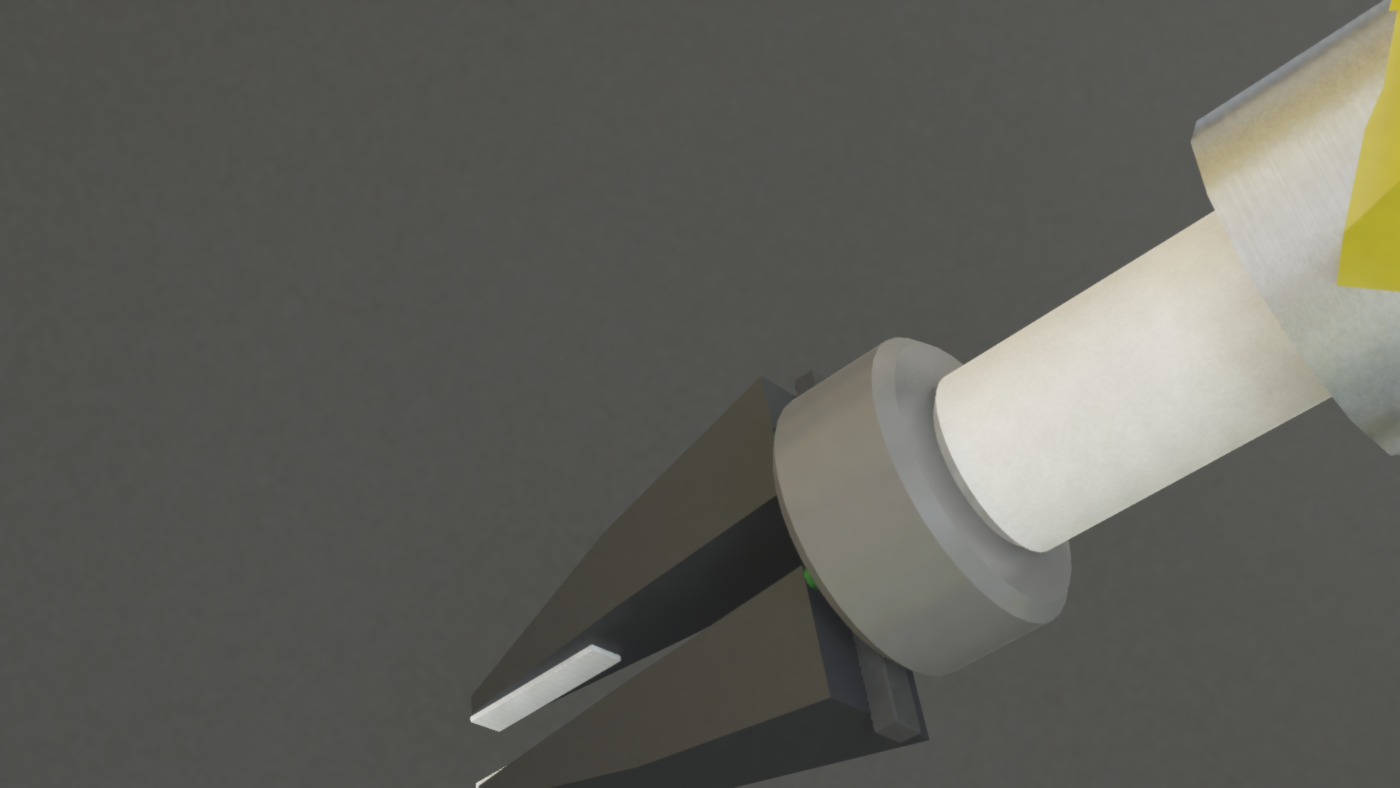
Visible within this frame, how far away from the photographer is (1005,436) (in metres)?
0.345

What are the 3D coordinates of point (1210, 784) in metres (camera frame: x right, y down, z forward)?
(0.160, 0.122, 0.567)

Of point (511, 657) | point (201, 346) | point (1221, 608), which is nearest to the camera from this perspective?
point (511, 657)

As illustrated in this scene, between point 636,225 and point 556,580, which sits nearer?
point 556,580

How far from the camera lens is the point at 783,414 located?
374mm

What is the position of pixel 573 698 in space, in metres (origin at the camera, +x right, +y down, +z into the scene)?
(-0.041, 0.098, 0.583)

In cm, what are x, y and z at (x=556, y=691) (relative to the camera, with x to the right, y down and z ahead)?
(-3.4, 7.1, 43.3)

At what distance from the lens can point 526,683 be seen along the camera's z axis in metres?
0.431

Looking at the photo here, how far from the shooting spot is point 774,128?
0.694 m

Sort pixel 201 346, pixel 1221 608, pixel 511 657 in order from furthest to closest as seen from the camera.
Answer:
pixel 201 346
pixel 1221 608
pixel 511 657

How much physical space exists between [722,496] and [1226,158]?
5.28 inches

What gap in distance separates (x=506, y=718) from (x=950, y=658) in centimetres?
12.8

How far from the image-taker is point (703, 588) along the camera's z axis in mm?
408

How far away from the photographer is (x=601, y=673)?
433 millimetres

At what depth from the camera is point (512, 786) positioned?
41.7cm

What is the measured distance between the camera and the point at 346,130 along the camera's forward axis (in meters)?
0.695

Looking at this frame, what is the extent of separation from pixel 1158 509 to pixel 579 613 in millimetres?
268

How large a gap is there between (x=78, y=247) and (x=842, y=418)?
411 millimetres

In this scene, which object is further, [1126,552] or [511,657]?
[1126,552]

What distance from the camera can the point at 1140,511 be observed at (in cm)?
61.3

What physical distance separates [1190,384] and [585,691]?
30.2 cm

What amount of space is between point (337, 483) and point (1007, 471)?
331 millimetres
